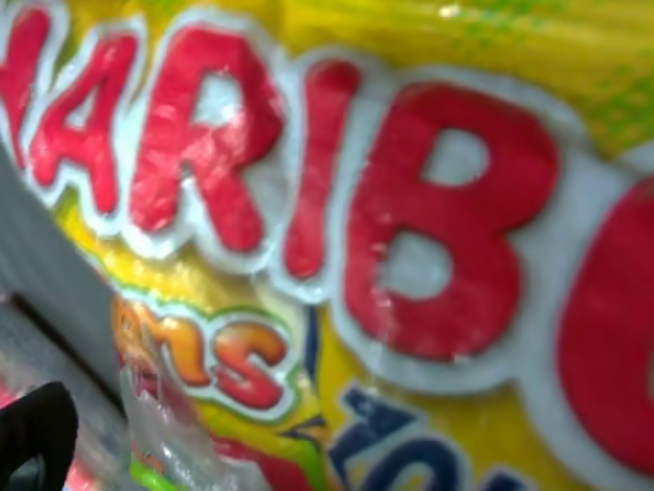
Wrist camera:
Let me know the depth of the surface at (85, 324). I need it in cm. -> 14 centimeters.
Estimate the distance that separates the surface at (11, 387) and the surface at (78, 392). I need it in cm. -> 2 centimeters.
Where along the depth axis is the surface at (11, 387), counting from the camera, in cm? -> 14 centimeters.
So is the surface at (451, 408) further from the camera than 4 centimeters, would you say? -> Yep.
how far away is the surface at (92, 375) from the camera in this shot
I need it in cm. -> 16 centimeters.
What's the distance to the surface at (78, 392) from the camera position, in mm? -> 153 millimeters.
